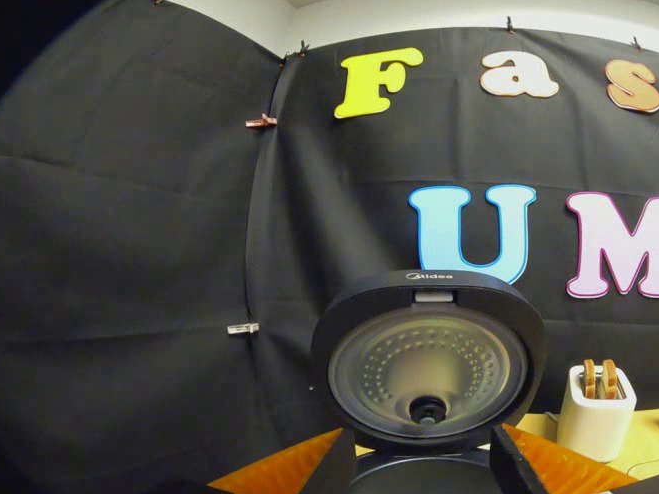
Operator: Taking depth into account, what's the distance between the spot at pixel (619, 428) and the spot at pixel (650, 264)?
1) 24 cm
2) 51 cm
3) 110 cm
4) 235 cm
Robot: 2
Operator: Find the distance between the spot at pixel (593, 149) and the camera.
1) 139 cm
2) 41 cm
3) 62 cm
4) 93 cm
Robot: 3
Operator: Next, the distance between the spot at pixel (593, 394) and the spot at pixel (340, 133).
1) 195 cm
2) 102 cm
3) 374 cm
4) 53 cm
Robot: 2
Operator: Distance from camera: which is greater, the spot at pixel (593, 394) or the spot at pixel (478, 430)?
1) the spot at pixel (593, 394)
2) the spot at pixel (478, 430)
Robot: 1
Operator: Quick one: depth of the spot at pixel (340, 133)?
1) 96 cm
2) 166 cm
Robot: 1
